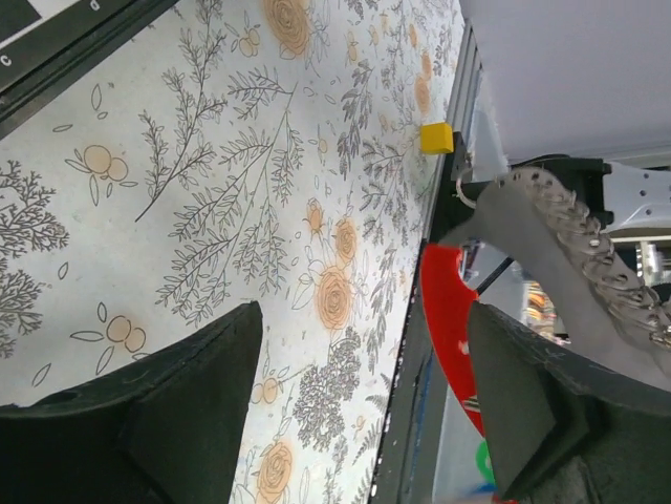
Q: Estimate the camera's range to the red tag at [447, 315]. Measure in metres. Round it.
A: 0.21 m
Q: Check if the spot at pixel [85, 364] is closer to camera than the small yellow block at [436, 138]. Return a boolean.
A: true
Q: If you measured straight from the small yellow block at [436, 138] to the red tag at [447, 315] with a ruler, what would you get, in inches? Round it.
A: 11 in
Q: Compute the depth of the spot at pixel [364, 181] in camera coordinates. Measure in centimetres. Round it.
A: 34 cm
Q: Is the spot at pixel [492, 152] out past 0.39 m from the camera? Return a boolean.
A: true
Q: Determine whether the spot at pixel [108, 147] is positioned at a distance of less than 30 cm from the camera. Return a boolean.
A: true
